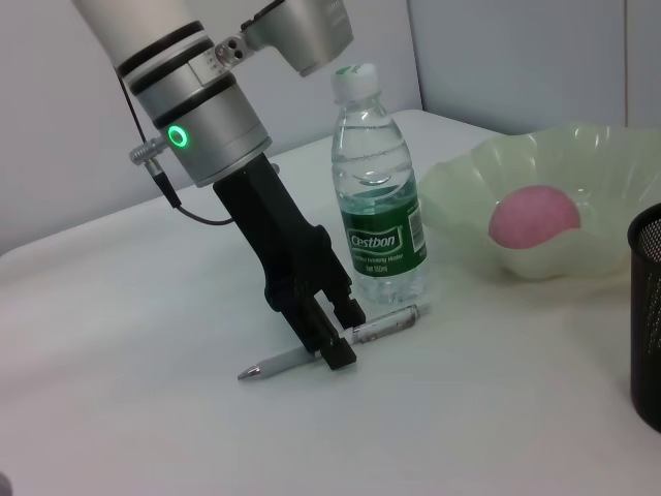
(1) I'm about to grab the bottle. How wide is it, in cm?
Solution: My estimate is 5.7 centimeters.
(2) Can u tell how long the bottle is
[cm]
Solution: Estimated 18.4 centimeters.
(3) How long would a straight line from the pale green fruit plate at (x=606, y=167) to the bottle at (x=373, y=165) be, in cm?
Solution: I get 23.5 centimeters.
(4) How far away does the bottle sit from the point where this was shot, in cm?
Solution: That's 44.1 centimeters.
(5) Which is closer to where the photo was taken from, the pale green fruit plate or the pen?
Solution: The pen is nearer the lens.
